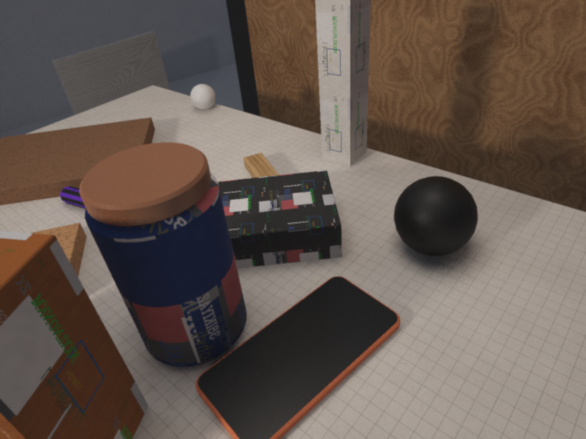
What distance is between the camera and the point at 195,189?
0.815 feet

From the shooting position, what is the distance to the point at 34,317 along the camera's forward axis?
0.640ft

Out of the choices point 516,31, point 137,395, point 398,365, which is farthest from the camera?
point 516,31

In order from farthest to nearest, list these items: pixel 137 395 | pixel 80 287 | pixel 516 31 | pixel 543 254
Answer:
1. pixel 516 31
2. pixel 543 254
3. pixel 137 395
4. pixel 80 287

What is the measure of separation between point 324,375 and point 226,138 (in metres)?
0.42

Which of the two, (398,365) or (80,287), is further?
(398,365)

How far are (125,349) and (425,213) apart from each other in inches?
10.61

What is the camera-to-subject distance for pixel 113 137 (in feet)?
2.01

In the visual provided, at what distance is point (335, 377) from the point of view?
0.30 m

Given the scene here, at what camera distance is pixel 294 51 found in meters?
0.95

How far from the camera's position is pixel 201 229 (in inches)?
10.17

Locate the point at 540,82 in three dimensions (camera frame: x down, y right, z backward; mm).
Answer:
(-214, 385, -659)

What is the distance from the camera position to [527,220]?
1.399 ft

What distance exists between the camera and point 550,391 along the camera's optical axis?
28.4 centimetres

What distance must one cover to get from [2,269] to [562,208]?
478mm

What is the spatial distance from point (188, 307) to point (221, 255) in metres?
0.04

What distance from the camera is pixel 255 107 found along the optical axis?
2.03m

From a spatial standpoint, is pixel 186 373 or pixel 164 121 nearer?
pixel 186 373

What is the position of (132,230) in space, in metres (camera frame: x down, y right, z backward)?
(0.006, -0.092, -0.241)

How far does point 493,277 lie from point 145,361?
299 mm

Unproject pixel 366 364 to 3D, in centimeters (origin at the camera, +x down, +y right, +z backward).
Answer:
(10.7, 5.4, -31.2)

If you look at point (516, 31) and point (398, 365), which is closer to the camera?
point (398, 365)

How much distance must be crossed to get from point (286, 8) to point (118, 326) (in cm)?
77.7
